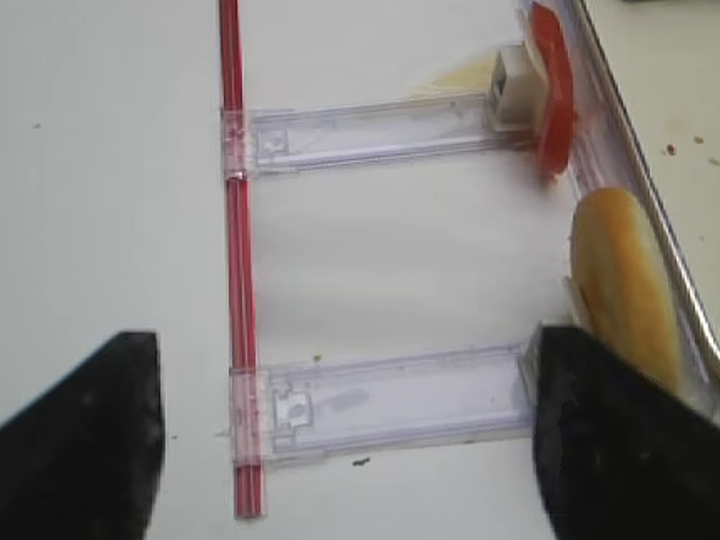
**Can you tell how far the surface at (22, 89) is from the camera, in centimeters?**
42.4

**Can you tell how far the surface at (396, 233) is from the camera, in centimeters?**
37.8

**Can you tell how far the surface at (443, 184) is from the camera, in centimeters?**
38.9

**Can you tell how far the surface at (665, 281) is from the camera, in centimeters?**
26.0

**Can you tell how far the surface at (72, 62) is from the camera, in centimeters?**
43.1

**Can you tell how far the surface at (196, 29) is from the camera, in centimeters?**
44.1

